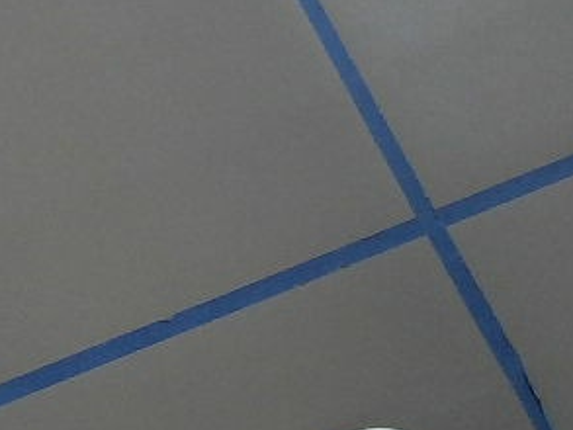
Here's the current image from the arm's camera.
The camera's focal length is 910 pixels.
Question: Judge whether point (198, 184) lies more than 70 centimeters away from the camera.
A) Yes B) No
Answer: B

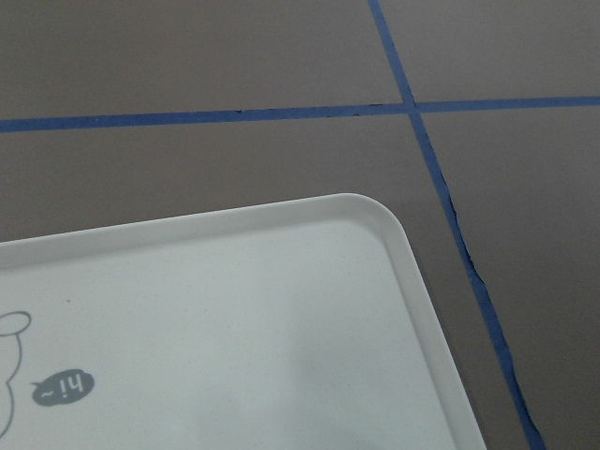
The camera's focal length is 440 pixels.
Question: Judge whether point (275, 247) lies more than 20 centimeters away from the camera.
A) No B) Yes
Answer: B

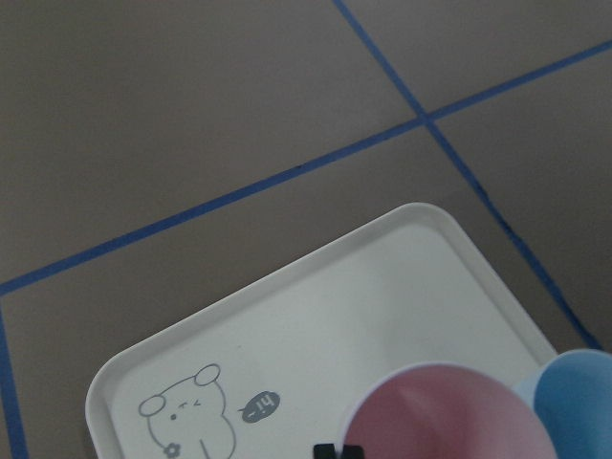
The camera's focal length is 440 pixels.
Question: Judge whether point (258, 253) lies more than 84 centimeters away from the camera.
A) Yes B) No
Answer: B

